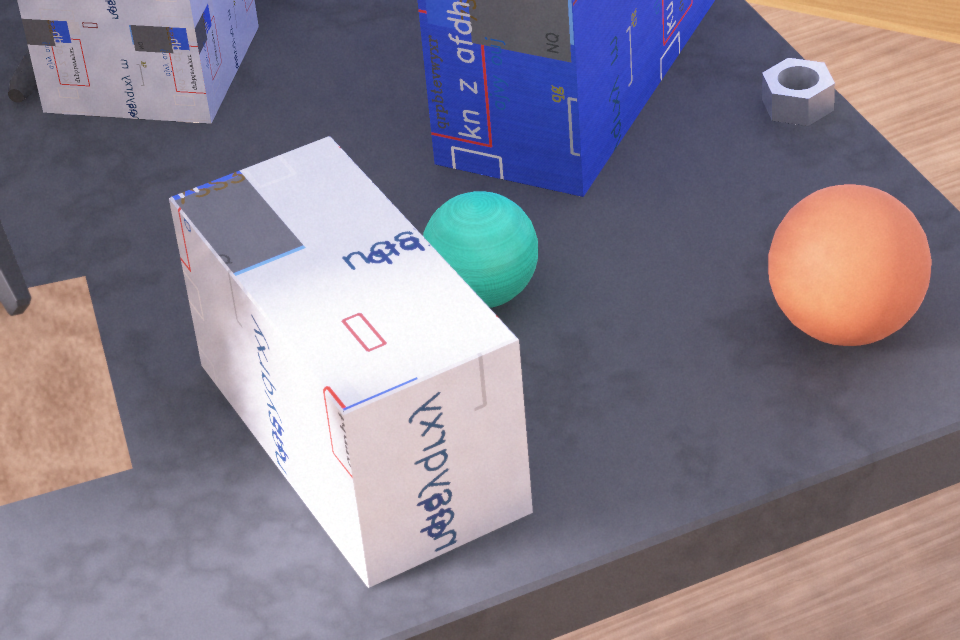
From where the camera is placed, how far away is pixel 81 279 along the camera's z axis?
2.156 feet

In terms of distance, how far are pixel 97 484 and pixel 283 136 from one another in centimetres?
20.5

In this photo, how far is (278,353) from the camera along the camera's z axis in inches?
30.34

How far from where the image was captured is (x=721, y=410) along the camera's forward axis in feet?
2.736

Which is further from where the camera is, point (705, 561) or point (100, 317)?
point (100, 317)

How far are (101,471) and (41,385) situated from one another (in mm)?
29

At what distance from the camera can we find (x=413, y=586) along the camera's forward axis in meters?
0.781

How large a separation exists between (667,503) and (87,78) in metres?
0.330

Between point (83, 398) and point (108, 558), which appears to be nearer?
point (83, 398)

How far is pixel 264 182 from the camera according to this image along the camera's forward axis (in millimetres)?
823

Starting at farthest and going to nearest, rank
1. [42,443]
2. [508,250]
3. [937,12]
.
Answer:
[937,12]
[508,250]
[42,443]

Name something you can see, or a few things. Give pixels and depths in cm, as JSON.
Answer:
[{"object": "box", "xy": [356, 358], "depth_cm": 74.9}]

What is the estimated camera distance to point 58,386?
0.646 m

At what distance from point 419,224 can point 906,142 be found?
1588 millimetres

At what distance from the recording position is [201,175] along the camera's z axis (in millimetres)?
960

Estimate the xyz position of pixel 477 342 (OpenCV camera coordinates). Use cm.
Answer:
(-0.1, 0.7, 75.1)

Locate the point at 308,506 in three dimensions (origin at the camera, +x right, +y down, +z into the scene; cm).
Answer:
(-5.8, 6.3, 81.0)

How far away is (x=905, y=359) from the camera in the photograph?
0.847m
